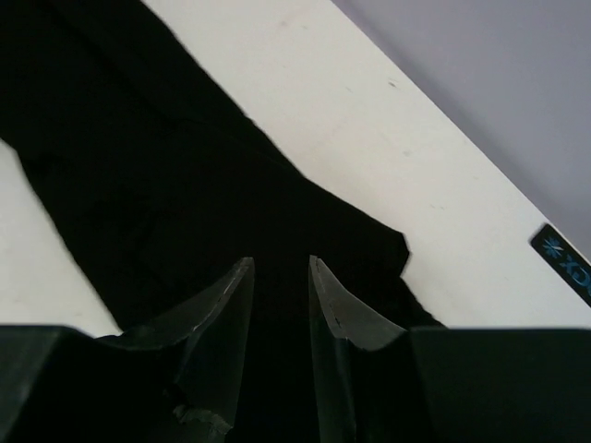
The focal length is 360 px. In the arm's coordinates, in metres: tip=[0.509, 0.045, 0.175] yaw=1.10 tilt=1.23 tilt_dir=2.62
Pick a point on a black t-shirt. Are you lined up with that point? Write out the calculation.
Black t-shirt: at (139, 166)
Spot straight below the gripper: (262, 305)
Gap right in the picture ≈ -0.104 m
Gap up in the picture ≈ 0.110 m
Picture right, in the arm's axes = (cos(yaw), sin(yaw)) = (cos(1.10), sin(1.10)) = (0.454, 0.891)
Picture up, in the arm's axes = (-sin(yaw), cos(yaw)) = (-0.891, 0.454)
Move = gap right × picture right + gap up × picture up = -0.104 × (0.454, 0.891) + 0.110 × (-0.891, 0.454) = (-0.145, -0.043) m
Target = tip + move = (0.509, 0.045) + (-0.145, -0.043) = (0.364, 0.002) m
Length of the move = √((-0.145)² + (-0.043)²) = 0.151 m
Lined up (within 0.02 m)? 0.151 ≥ 0.02, so no
